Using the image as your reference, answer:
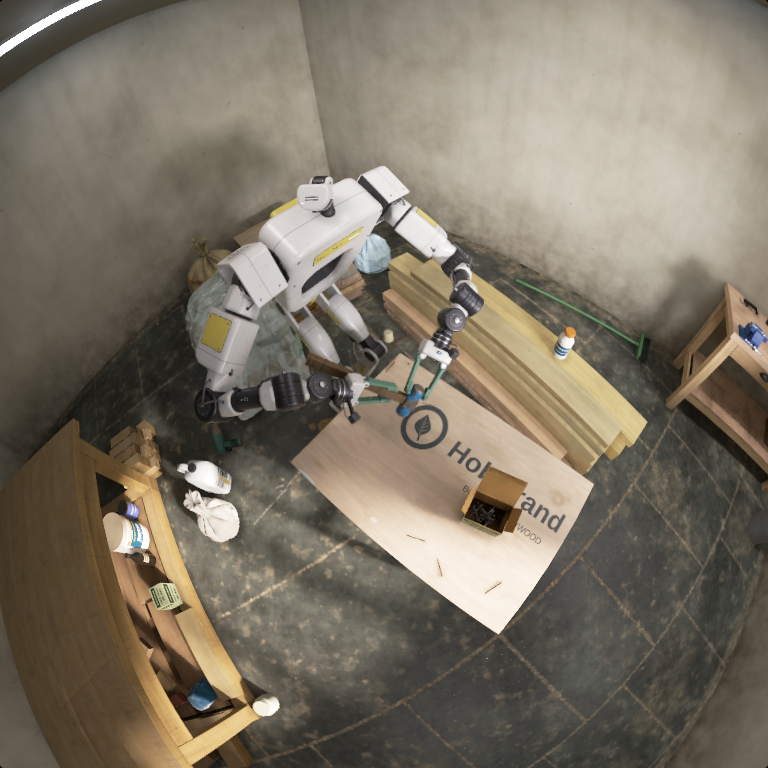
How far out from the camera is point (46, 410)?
2.04 m

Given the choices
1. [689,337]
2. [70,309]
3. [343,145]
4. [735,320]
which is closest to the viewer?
[735,320]

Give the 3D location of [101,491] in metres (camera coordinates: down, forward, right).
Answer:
(0.842, 1.783, -2.213)

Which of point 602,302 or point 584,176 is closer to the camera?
point 584,176

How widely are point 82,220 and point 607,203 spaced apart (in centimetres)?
409.6

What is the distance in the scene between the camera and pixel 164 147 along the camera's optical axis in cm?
184.5

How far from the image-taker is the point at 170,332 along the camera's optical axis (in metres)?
2.59

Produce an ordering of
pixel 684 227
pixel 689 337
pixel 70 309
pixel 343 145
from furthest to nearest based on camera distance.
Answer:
pixel 343 145 → pixel 70 309 → pixel 689 337 → pixel 684 227

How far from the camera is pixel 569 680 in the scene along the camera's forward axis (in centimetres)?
102.2

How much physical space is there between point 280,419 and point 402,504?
1256 millimetres

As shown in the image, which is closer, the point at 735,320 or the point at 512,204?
the point at 735,320

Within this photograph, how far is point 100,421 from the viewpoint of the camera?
6.984 feet

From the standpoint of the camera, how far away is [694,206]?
1187 millimetres

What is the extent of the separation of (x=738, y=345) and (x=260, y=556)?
10.105ft

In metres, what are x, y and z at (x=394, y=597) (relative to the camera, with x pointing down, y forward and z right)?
(1.088, 1.420, 0.054)

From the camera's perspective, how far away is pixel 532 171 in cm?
193.5

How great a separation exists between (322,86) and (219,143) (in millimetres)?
1261

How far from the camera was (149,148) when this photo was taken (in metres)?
1.75

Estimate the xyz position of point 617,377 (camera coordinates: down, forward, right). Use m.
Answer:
(-0.048, 1.971, 1.711)

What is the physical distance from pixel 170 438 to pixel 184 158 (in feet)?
8.02

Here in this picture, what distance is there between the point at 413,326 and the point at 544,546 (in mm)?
1666

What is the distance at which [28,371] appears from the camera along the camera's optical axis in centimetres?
174.1

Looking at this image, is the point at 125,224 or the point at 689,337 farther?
the point at 125,224
